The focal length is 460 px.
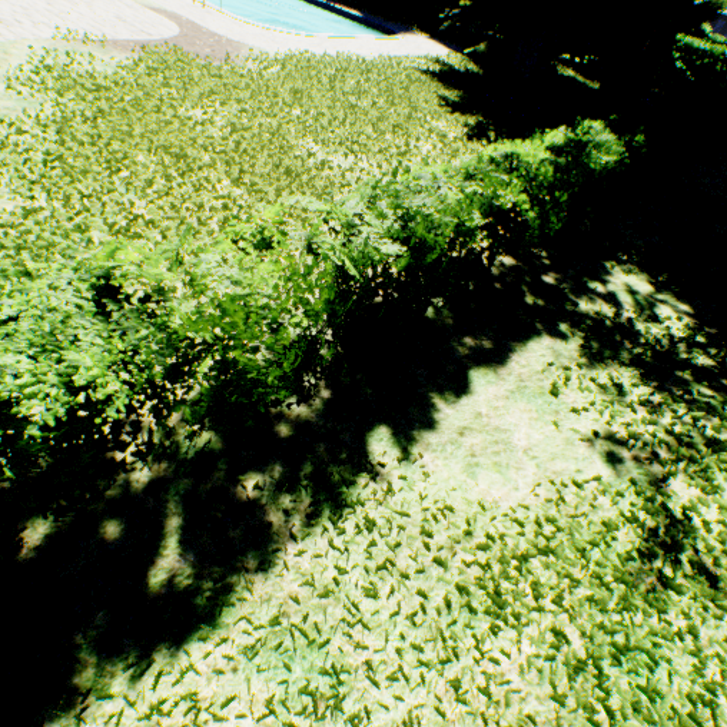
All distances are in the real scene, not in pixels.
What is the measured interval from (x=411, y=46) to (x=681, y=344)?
21246mm

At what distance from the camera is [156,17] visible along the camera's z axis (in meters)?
15.8

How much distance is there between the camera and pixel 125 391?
9.56ft

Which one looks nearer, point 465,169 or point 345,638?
point 345,638

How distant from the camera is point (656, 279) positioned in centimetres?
909

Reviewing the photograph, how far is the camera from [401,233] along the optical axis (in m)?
4.89

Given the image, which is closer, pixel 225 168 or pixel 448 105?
pixel 225 168

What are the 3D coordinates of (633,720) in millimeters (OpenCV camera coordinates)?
(1801, 2389, 3203)

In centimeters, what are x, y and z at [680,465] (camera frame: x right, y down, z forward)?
(341, 110, 513)

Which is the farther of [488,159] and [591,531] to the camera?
[488,159]

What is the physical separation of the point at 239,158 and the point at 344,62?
418 inches

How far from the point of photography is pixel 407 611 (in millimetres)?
3497

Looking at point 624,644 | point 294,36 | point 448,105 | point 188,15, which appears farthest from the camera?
point 294,36

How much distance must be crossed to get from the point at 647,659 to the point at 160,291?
4571 mm

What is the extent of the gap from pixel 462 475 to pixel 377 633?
5.78 ft

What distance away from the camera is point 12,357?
253 cm

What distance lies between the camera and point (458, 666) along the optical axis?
10.7ft

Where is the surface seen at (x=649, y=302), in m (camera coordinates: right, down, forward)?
(5.02, -1.08, 8.29)

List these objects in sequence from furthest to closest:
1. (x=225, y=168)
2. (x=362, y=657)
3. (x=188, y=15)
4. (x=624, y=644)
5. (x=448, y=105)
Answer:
(x=188, y=15) > (x=448, y=105) > (x=225, y=168) > (x=624, y=644) > (x=362, y=657)

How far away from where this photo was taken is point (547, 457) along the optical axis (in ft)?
16.4

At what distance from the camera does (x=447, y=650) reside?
3271 millimetres

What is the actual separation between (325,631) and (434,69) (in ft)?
71.4

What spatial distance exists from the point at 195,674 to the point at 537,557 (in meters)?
2.82
